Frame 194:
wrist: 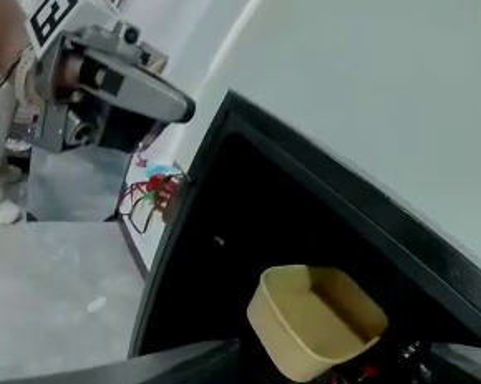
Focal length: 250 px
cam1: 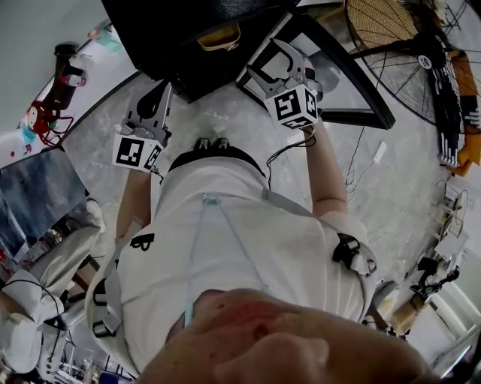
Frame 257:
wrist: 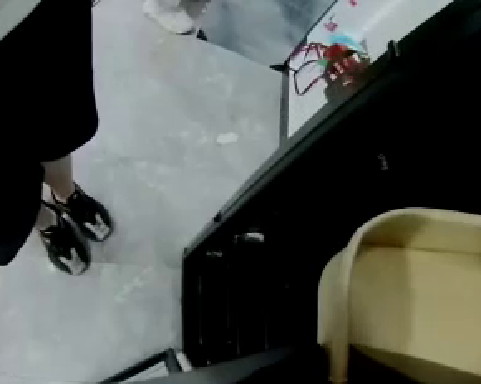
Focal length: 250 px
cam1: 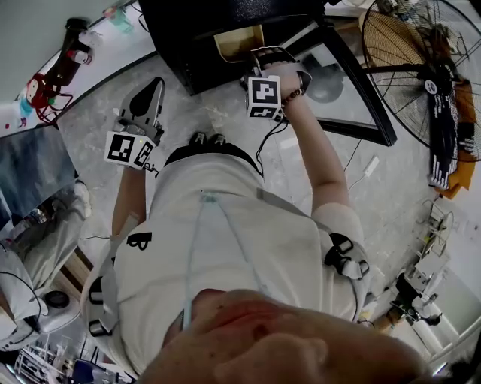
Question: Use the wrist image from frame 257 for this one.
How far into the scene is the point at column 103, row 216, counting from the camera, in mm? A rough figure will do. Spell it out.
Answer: nine hundred eighteen millimetres

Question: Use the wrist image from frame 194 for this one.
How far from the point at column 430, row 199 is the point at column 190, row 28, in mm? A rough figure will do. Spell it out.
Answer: one thousand three hundred twenty-five millimetres

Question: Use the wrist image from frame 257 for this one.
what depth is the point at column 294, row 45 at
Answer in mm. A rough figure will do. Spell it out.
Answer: one thousand two hundred ninety millimetres

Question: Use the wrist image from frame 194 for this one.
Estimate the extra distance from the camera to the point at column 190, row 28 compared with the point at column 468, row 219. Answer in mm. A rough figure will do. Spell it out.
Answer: seven hundred forty-one millimetres

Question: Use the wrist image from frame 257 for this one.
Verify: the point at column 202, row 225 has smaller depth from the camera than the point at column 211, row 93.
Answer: yep

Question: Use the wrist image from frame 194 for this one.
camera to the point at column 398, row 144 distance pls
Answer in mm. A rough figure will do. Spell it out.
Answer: six hundred sixty millimetres

